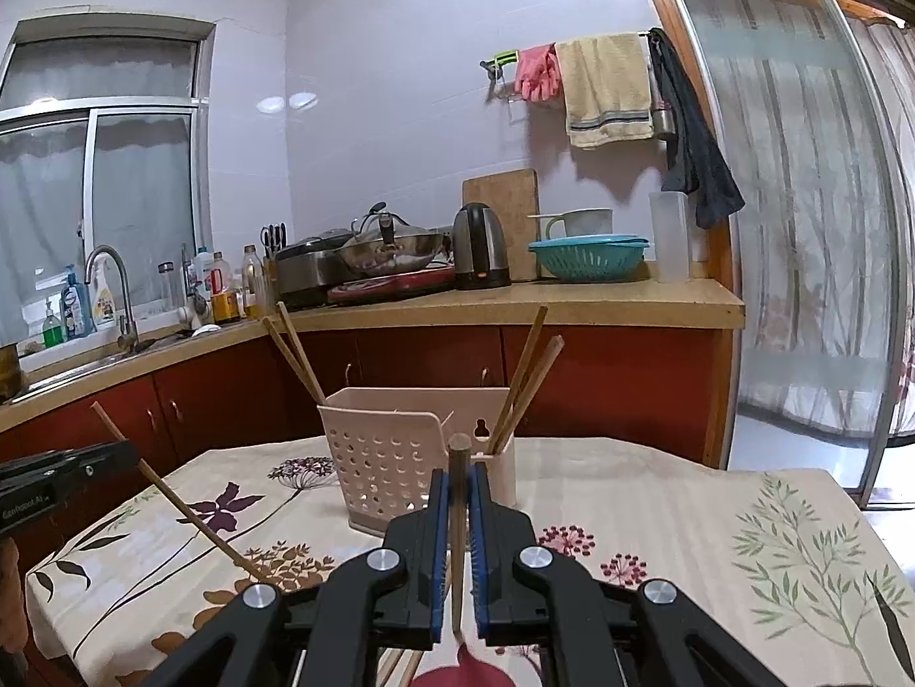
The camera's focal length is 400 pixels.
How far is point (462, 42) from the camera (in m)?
1.04
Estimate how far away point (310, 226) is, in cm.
165.2
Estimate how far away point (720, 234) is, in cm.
84.7
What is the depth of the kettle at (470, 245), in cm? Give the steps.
Real span: about 13.8 cm
Endpoints: (452, 247), (504, 243)
Apparent span = sqrt((504 - 452)^2 + (247 - 243)^2) = 52 px
Depth = focal length * real span / apparent span = 400 * 13.8 / 52 = 106.2 cm
